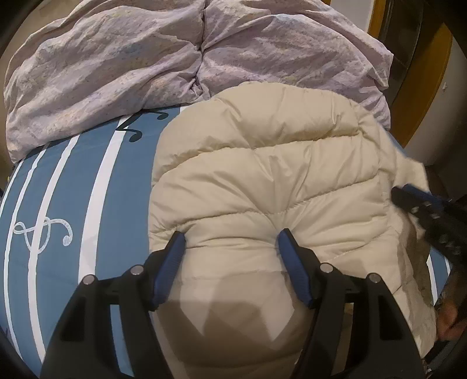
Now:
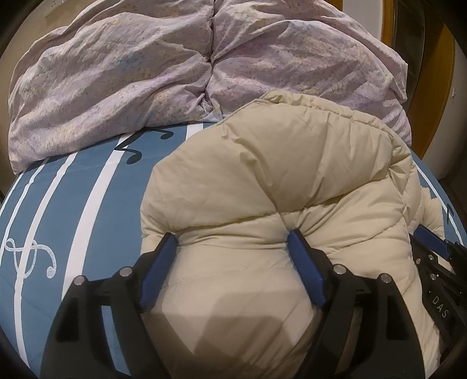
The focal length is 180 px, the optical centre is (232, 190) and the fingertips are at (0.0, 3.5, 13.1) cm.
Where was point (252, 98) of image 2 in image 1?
[237, 83]
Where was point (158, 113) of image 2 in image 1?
[154, 97]
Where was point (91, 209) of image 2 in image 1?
[101, 182]
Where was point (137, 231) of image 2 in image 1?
[146, 204]
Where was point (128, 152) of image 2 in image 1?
[129, 131]
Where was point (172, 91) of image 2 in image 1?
[168, 78]
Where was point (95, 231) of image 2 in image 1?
[107, 200]
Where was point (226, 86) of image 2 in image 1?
[215, 73]
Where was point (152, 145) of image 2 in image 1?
[150, 125]
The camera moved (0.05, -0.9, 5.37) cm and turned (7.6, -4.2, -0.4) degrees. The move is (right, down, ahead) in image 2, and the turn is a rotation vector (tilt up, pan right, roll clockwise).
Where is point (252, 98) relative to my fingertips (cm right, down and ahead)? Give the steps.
Same point in image 1: (237, 83)
Lens distortion: too large to triangulate
Depth ≈ 28.1 cm
Right of the camera ≈ 3.3 cm
Down from the camera ≈ -16.0 cm
From the fingertips = (right, down, depth) - fingertips = (3.3, -16.0, 28.1) - (0.0, 3.5, 13.1) = (3.3, -19.5, 15.0) cm
Between the fingers? no
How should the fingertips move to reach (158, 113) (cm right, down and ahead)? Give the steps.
Same point in image 1: (154, 97)
Lens distortion: too large to triangulate
Depth ≈ 26.9 cm
Right of the camera ≈ -12.8 cm
Down from the camera ≈ -13.3 cm
From the fingertips = (right, down, depth) - fingertips = (-12.8, -13.3, 26.9) - (0.0, 3.5, 13.1) = (-12.8, -16.8, 13.8) cm
Between the fingers? no
